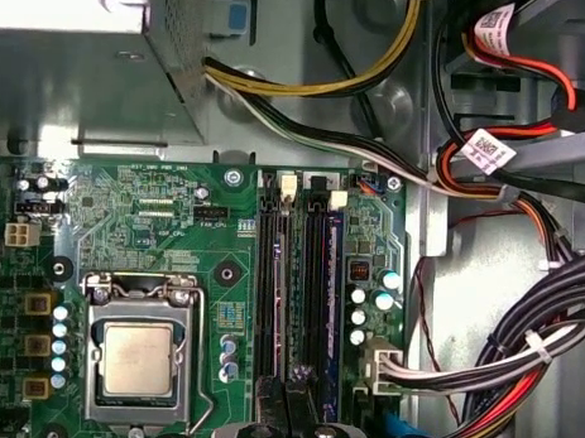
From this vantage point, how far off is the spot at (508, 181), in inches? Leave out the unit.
6.8
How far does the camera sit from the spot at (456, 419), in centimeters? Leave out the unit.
23.1
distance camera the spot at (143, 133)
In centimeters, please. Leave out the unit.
19.7
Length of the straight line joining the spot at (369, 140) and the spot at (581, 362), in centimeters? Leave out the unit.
15.7
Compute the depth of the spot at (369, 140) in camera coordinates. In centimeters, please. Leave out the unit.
22.7
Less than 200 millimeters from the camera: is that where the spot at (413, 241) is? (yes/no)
No.
